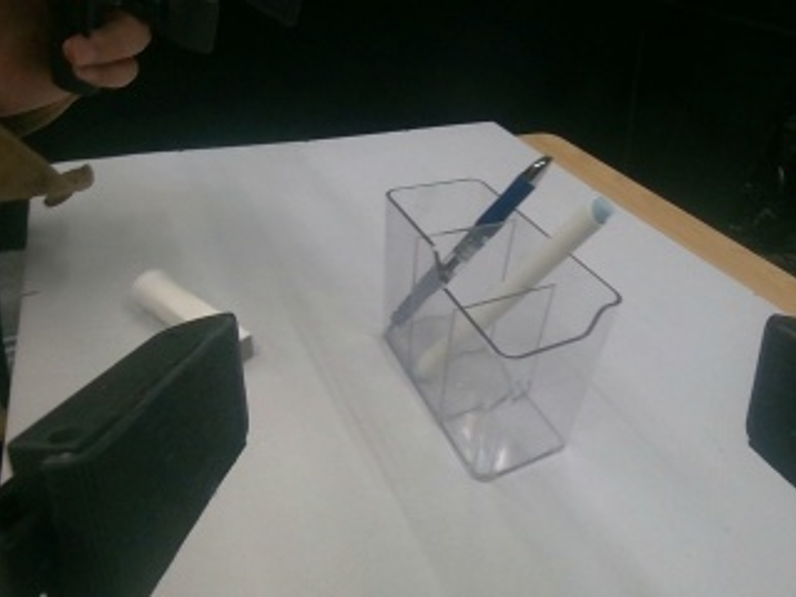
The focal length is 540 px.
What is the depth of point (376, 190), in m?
0.52
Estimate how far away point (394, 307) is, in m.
0.32
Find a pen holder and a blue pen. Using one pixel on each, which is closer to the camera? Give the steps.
Pen holder: at (498, 371), depth ≈ 22.4 cm
Blue pen: at (488, 225), depth ≈ 28.8 cm
Compare the depths: 22.4 < 28.8
Answer: pen holder
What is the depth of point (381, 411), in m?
0.30
